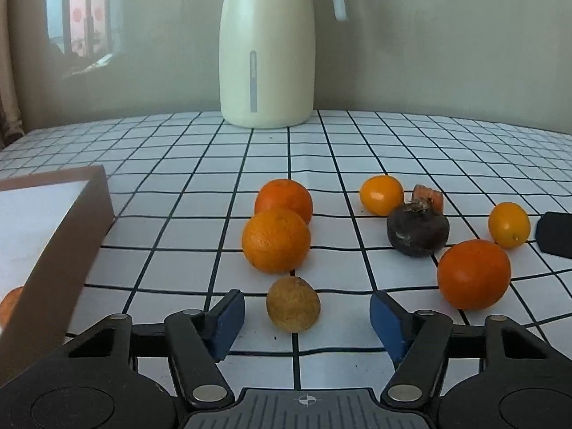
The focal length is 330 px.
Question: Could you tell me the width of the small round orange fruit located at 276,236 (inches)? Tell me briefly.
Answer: 1.5 in, roughly.

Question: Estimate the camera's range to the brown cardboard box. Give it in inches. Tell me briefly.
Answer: About 4.3 in from the camera.

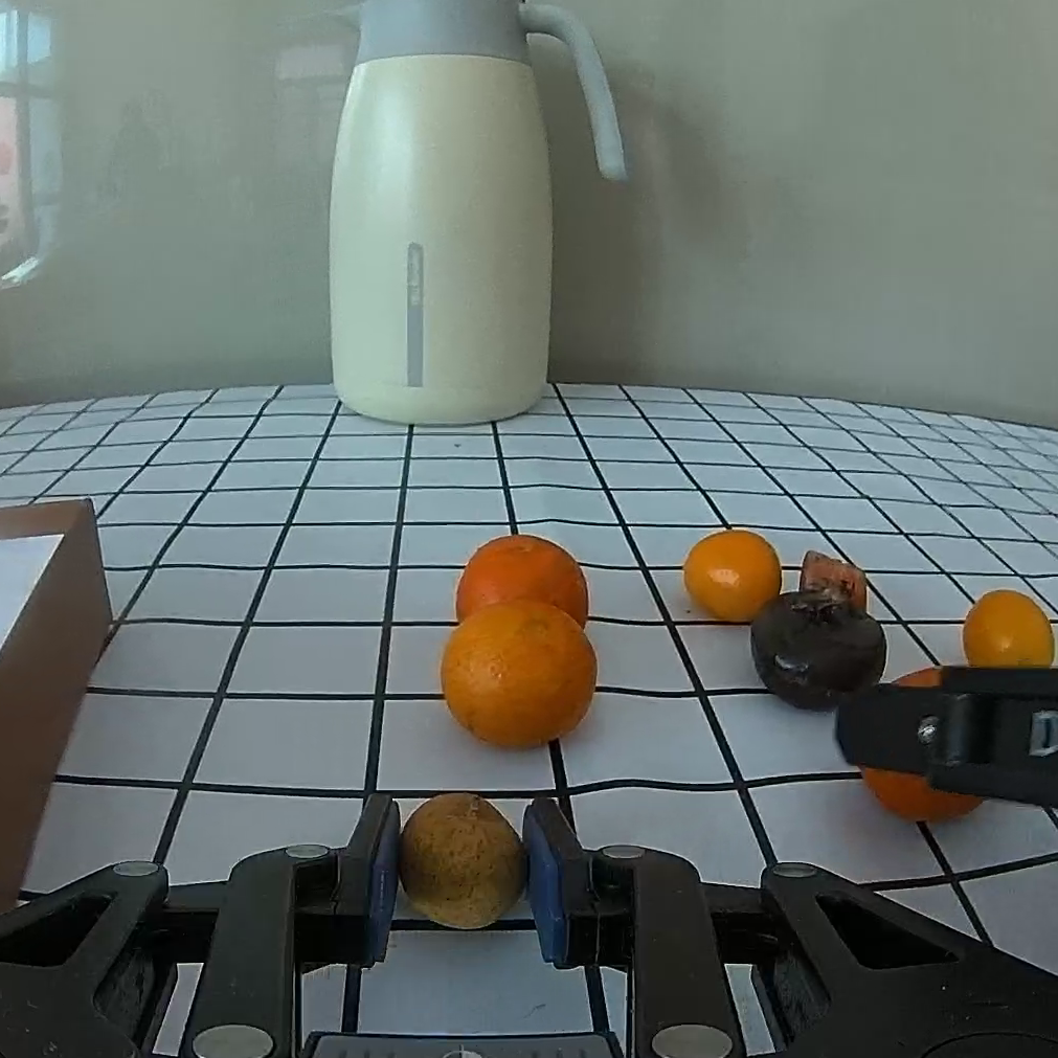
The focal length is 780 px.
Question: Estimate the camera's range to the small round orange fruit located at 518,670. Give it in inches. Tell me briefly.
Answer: About 7.3 in from the camera.

